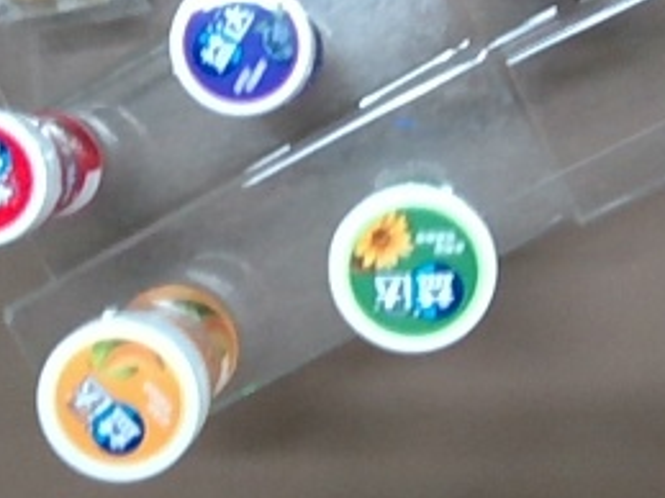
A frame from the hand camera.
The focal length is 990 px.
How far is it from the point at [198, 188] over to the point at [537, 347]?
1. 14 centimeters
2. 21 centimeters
2

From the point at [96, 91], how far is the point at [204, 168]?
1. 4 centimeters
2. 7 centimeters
2

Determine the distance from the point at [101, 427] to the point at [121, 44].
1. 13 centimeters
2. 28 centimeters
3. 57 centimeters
2

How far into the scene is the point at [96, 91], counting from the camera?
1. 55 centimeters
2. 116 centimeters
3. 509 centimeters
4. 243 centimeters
1

